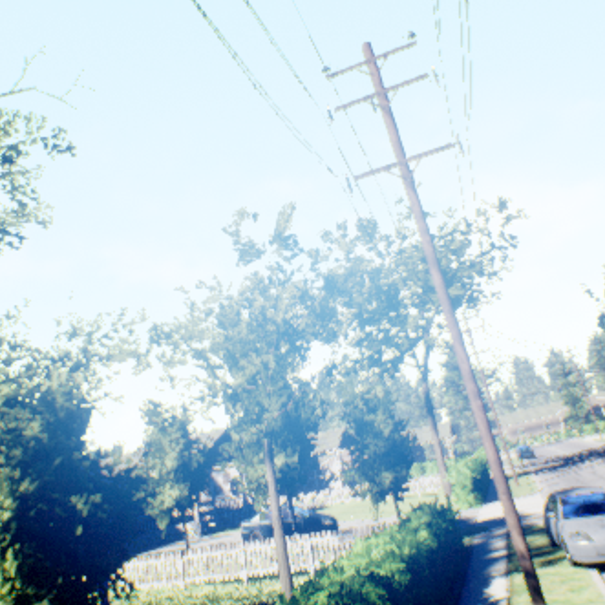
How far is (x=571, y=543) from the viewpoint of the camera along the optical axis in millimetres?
15197

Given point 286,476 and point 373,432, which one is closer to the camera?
point 373,432

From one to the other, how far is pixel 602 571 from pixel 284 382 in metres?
14.1

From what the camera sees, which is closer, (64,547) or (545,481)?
(64,547)

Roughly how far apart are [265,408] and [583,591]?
8.24 m

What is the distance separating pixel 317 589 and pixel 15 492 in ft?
15.8

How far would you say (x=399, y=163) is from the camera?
11.6m

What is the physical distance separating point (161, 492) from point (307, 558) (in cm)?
750

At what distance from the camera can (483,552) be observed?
20.0 meters

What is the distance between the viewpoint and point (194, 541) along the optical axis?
35.3m

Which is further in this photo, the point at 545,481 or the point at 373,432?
the point at 545,481

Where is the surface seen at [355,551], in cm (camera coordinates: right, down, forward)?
(105, 488, 1210)

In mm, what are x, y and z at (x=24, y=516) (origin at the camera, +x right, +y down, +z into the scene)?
(-4283, 3248, 9302)

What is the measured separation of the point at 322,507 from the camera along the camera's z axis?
4726 cm

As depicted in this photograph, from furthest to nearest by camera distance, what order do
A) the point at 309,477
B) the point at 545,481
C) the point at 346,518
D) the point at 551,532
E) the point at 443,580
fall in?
1. the point at 309,477
2. the point at 545,481
3. the point at 346,518
4. the point at 551,532
5. the point at 443,580

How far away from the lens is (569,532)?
15.4 m

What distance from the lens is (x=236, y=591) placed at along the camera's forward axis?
74.9ft

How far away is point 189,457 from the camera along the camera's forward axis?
85.9 feet

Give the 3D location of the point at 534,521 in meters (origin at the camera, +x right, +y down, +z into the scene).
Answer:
(9.29, 8.66, 24.31)

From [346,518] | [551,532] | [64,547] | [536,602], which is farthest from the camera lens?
[346,518]

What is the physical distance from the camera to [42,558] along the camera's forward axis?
9.23 metres

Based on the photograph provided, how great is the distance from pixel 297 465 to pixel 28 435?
15.8m

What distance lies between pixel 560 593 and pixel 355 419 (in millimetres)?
12084
